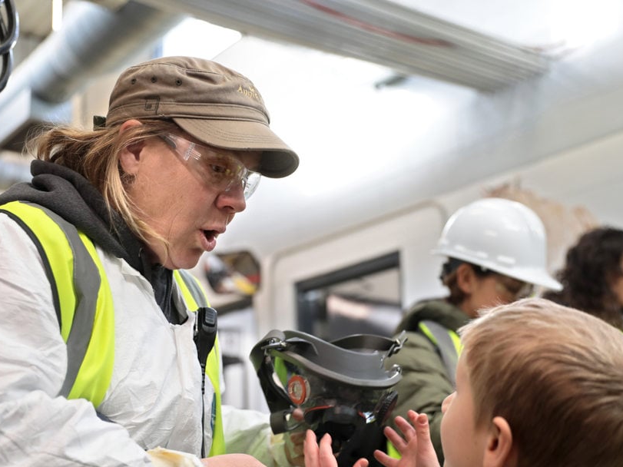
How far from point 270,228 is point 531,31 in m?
3.14

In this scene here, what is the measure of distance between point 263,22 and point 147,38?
0.63 meters

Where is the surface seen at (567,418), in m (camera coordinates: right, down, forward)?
(0.37, 0.26, 1.28)

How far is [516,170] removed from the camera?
561cm

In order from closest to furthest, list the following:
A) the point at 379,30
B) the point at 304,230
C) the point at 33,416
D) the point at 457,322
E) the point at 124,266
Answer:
the point at 33,416, the point at 124,266, the point at 457,322, the point at 379,30, the point at 304,230

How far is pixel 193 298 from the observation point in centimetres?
186

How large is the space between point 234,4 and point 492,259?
211cm

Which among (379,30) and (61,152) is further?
(379,30)

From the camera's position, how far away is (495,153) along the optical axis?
5.79 metres

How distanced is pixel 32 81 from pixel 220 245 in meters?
3.07

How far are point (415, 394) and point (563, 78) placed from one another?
3584 mm

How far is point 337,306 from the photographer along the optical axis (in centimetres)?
787

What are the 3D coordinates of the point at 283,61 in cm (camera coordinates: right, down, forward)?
(-19, -114, 597)

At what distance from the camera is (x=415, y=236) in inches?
253

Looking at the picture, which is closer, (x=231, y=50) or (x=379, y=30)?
(x=231, y=50)

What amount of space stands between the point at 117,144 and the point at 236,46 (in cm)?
238

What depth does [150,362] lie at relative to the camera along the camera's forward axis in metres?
1.46

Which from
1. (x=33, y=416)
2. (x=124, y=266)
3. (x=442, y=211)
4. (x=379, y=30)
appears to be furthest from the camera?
(x=442, y=211)

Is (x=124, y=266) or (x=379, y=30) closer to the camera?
(x=124, y=266)

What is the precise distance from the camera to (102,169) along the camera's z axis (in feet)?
5.28

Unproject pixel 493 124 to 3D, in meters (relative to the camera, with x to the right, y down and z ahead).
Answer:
(1.19, -0.71, 5.82)

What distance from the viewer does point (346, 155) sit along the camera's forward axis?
22.9ft

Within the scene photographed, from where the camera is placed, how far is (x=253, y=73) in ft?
16.8
